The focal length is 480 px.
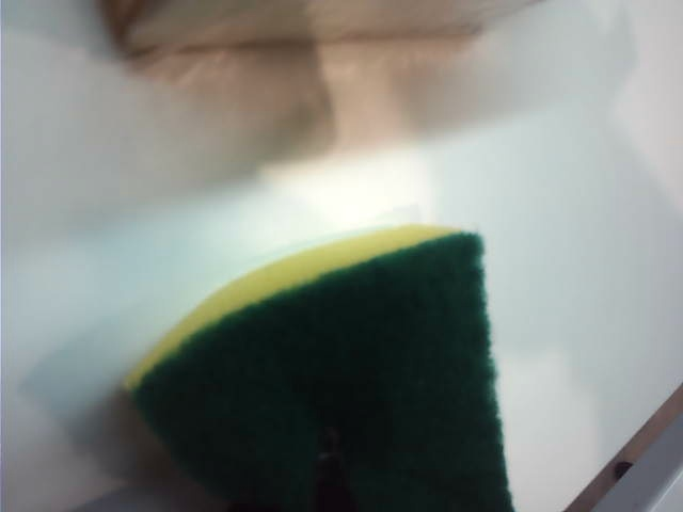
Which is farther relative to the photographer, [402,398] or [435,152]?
[435,152]

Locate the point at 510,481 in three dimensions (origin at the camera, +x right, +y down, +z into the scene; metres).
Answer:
(0.051, 0.071, 0.154)

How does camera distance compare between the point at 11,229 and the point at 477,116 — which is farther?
the point at 477,116

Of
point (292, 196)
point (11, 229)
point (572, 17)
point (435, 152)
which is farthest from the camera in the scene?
point (572, 17)

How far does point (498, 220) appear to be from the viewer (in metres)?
0.14

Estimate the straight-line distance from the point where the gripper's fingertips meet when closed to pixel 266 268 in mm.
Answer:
37

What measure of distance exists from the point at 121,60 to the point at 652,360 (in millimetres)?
220

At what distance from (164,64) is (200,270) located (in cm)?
3.8

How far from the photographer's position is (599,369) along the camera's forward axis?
0.18 m

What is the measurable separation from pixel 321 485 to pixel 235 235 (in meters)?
0.05

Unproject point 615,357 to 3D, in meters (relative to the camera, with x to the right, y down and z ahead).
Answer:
(0.102, 0.039, 0.187)

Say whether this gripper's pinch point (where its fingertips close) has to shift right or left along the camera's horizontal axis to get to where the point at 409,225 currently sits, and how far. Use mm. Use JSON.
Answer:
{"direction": "right", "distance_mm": 24}

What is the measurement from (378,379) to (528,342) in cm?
9.0

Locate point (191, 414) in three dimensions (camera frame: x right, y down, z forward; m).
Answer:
(-0.025, 0.025, 0.076)

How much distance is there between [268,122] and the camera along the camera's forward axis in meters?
0.10

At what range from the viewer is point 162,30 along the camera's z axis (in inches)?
3.01

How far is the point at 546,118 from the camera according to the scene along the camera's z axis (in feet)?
0.50

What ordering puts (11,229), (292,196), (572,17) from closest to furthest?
(11,229) < (292,196) < (572,17)

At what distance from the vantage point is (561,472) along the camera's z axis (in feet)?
0.56

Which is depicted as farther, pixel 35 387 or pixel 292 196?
pixel 292 196

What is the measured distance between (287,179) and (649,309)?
6.77 inches

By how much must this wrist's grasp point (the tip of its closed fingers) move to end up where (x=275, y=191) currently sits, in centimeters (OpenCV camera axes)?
(-0.7, -5.2, 0.7)

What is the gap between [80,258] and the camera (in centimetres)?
8.3

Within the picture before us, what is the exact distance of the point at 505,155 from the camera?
0.14m

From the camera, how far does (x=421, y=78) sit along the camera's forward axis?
12.3 cm

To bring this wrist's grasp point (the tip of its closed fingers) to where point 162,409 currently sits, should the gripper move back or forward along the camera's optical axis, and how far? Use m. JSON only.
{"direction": "back", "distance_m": 0.017}

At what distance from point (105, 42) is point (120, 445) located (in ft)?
0.23
